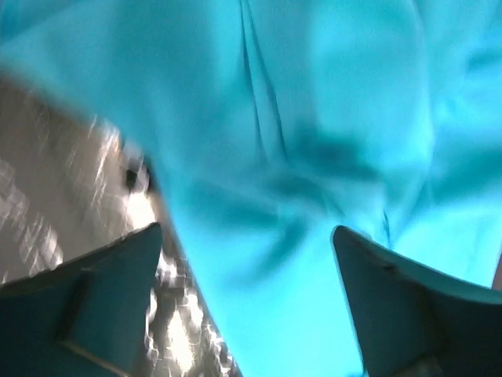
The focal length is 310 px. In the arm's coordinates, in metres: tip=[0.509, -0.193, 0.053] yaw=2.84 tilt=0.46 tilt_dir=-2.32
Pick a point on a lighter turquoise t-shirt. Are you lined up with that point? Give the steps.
Lighter turquoise t-shirt: at (290, 121)
Spot straight below the gripper: (238, 204)
Error right in the picture ~ 0.027 m
Error up in the picture ~ 0.047 m
Picture right, in the arm's axes = (cos(yaw), sin(yaw)) = (cos(2.84), sin(2.84)) = (-0.955, 0.297)
Picture up, in the arm's axes = (-sin(yaw), cos(yaw)) = (-0.297, -0.955)
Move = error right * picture right + error up * picture up = 0.027 * (-0.955, 0.297) + 0.047 * (-0.297, -0.955) = (-0.040, -0.037) m
Goal = tip + move = (0.509, -0.193) + (-0.040, -0.037) = (0.469, -0.230) m
Length of the move = sqrt((-0.040)**2 + (-0.037)**2) = 0.054 m
Lined up (within 0.02 m)? 0.054 >= 0.02, so no
